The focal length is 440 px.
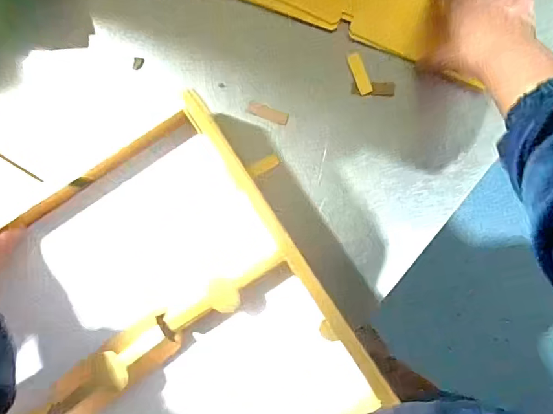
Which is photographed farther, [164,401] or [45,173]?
[45,173]

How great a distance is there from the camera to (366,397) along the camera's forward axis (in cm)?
44.3

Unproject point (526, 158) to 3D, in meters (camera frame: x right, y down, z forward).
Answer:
(0.194, -0.037, 0.342)

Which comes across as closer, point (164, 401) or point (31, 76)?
point (164, 401)

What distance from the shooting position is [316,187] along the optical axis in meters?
0.540

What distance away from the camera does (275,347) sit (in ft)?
1.582

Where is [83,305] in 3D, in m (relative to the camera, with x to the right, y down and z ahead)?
(-0.217, 0.110, 0.495)

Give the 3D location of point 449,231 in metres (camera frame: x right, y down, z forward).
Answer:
(0.207, 0.030, 0.526)

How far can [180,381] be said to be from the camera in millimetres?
488

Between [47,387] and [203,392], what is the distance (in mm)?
176

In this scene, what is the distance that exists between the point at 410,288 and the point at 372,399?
5.88 inches

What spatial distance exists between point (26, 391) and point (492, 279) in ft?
1.736

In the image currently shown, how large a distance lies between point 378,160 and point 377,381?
0.252m

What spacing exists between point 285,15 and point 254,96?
0.112 metres

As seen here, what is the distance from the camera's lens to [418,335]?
52.6cm

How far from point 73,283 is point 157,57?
0.945 ft

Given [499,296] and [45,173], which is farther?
[45,173]

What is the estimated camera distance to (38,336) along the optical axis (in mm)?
491

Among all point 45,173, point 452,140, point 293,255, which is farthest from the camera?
point 45,173

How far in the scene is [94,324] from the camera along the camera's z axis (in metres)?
0.496

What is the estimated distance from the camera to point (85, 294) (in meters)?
0.498

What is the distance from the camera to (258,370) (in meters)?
0.483

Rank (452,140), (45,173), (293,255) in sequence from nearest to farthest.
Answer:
(293,255)
(452,140)
(45,173)
